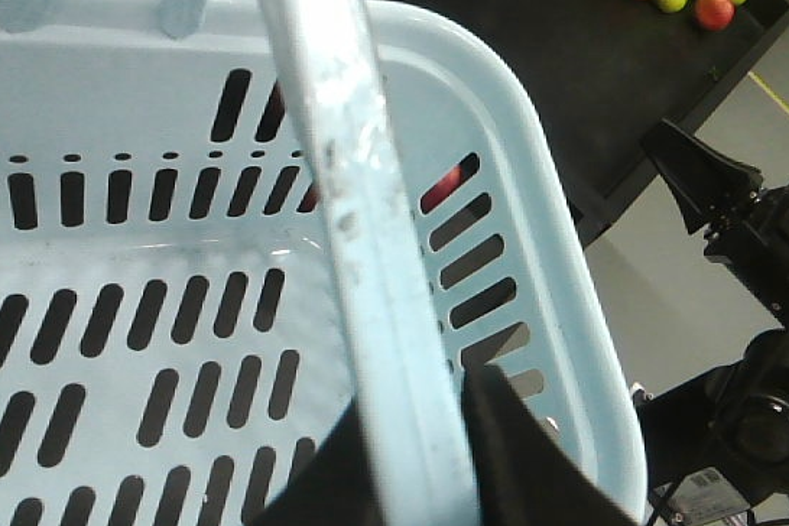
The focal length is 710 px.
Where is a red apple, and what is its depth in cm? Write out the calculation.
Location: (714, 9)
Edges: (695, 10), (734, 10)
Apparent size = 734 - 695 = 39 px
Real size ~ 7.3 cm
Depth = focal length * real size / apparent size = 710 * 7.3 / 39 = 132.9 cm
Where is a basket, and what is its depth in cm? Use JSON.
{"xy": [171, 370], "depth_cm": 30.2}
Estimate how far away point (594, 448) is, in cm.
22.0
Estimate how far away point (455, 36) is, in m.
0.240
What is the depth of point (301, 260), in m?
0.340
